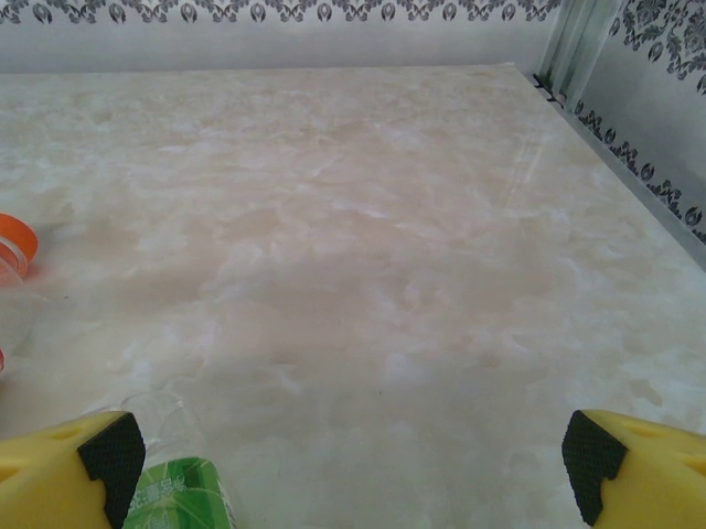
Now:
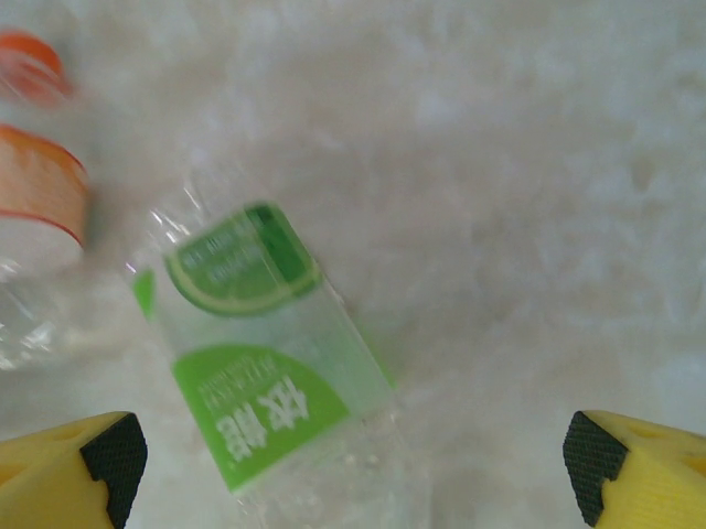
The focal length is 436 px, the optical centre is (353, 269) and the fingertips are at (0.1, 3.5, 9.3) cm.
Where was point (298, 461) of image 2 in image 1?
out of view
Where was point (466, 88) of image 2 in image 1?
[433, 354]
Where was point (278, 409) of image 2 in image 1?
out of view
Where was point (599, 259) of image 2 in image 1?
out of view
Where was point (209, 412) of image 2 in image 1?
out of view
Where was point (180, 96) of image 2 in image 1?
[146, 305]
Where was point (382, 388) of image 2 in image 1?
out of view
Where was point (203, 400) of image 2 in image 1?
out of view
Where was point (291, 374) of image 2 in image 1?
out of view
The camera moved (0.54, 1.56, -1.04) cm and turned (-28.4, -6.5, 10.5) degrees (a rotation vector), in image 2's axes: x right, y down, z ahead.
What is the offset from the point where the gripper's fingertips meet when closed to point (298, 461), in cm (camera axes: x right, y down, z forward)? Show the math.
Same point in image 1: out of view, so can't triangulate
Depth: about 11.8 cm
Right of the camera = (x - centre x) * depth / focal length = (298 - 353) * 11.8 / 436 = -1.5 cm
Down from the camera = (y - centre y) * depth / focal length = (461 - 269) * 11.8 / 436 = 5.2 cm
From the fingertips = (right, down, depth) - fingertips = (-1.5, 5.2, 11.8) - (0.1, 3.5, 9.3) = (-1.6, 1.7, 2.5) cm
Would closing now pinch that exact spot? no
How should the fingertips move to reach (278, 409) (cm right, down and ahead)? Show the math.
Same point in image 1: out of view, so can't triangulate
Depth: about 12.0 cm
Right of the camera = (x - centre x) * depth / focal length = (278 - 353) * 12.0 / 436 = -2.1 cm
Down from the camera = (y - centre y) * depth / focal length = (409 - 269) * 12.0 / 436 = 3.9 cm
From the fingertips = (right, down, depth) - fingertips = (-2.1, 3.9, 12.0) - (0.1, 3.5, 9.3) = (-2.2, 0.4, 2.7) cm
Would closing now pinch that exact spot? no
